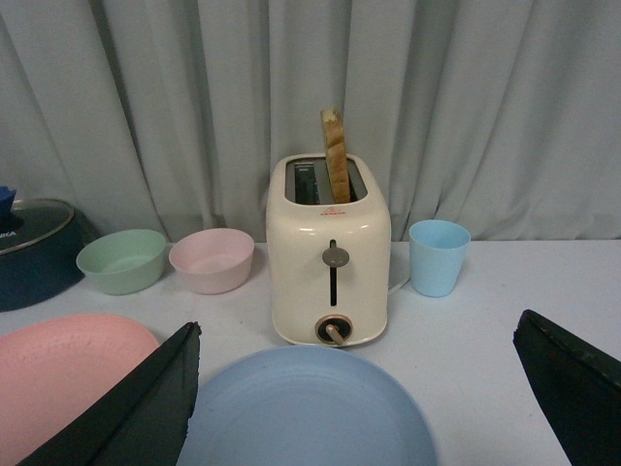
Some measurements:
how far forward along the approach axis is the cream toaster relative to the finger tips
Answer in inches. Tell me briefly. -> Roughly 9.0in ahead of the tips.
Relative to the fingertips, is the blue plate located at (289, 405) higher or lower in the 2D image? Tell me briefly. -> The blue plate located at (289, 405) is lower in the 2D image.
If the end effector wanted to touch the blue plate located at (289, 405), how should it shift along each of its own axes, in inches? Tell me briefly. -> Should be 1.1in left, 9.9in down and 6.4in forward.
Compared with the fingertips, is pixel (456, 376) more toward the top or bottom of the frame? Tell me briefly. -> Pixel (456, 376) is closer to the bottom edge than the fingertips.
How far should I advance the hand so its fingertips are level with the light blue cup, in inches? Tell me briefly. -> Around 14.5in to go.
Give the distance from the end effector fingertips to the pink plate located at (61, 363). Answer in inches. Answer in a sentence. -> I'd put it at 17.2in.
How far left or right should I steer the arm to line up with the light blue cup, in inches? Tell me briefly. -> 6.9in right or so.
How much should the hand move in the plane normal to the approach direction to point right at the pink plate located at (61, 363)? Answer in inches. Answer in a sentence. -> Shift 11.0in left and 10.1in down.
